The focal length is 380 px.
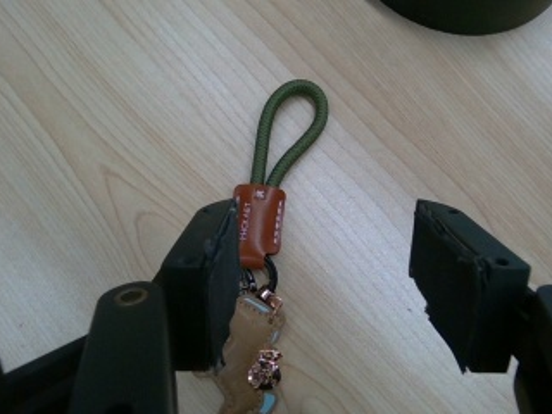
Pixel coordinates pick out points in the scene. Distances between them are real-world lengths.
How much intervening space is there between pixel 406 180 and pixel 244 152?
0.088 m

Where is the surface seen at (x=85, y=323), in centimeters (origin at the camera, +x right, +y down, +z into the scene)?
(-9.0, 5.5, 18.1)

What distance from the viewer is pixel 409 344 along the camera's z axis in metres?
0.181

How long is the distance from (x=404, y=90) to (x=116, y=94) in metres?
0.158

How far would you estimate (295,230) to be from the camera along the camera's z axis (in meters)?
0.191

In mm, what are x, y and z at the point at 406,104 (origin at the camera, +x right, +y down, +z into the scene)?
(73, -58, 206)

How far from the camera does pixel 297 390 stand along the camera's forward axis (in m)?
0.176

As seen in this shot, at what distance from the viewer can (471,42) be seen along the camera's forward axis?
0.215 metres

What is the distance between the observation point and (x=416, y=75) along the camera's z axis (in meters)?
0.210

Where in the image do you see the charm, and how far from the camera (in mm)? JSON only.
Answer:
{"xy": [252, 354], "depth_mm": 173}

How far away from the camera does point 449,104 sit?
8.14 inches

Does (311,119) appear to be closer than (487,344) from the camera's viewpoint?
No

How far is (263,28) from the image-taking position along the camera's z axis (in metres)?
0.214

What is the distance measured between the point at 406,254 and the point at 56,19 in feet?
0.754

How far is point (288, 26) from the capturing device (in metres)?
0.215

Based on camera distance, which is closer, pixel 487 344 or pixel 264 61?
pixel 487 344

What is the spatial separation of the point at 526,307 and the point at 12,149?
0.750 feet

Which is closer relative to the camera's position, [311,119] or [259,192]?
[259,192]
